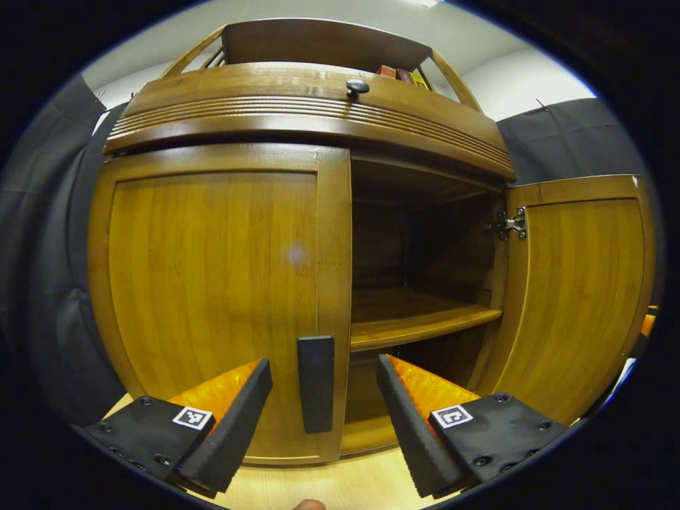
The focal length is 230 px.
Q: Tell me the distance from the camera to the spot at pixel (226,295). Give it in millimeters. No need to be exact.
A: I'd say 180 millimetres.
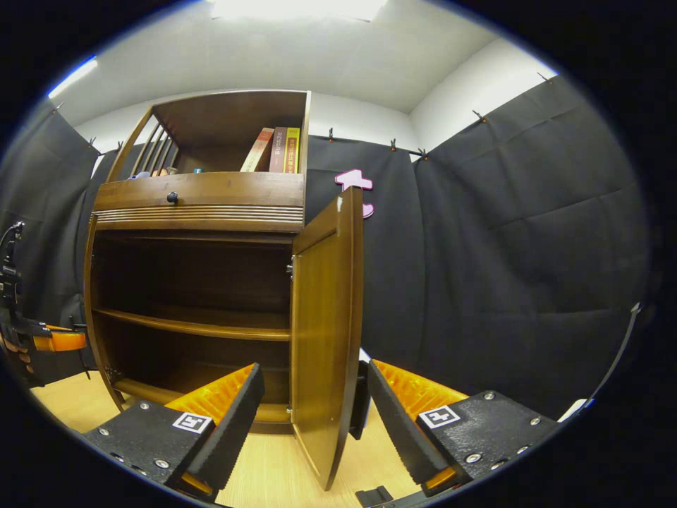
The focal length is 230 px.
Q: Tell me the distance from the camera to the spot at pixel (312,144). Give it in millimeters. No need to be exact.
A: I'd say 880 millimetres.
